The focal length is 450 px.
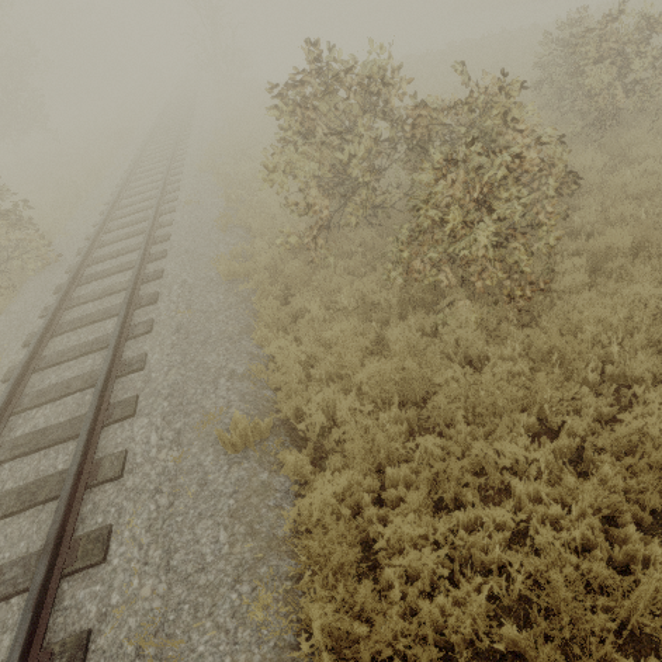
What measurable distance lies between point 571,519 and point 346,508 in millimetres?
2116

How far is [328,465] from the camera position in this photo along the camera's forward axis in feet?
16.8

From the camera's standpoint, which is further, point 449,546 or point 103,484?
point 103,484

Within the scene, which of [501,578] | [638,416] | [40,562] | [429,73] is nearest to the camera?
[501,578]

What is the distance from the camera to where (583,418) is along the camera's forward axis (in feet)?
15.0

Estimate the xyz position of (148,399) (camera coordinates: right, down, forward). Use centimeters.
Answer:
(-246, 96, 636)

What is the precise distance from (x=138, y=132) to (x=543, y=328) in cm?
2828

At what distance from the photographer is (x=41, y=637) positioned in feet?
12.9

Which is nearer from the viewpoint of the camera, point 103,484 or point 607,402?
point 607,402

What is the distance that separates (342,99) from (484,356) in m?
4.98

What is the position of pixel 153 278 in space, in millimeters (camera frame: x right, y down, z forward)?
(-3517, -1014, 9546)

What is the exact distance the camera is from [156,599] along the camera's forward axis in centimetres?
409

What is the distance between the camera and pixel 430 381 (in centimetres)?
582

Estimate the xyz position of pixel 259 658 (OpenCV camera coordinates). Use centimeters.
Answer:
(-56, 260, 348)

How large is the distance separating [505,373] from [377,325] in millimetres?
2272

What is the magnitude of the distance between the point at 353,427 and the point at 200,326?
369 cm

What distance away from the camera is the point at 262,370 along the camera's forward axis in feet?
21.4

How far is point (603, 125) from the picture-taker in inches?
413

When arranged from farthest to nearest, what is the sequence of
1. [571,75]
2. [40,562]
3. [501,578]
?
[571,75] > [40,562] > [501,578]

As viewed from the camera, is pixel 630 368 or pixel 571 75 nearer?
pixel 630 368

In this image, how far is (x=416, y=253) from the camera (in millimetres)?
6927
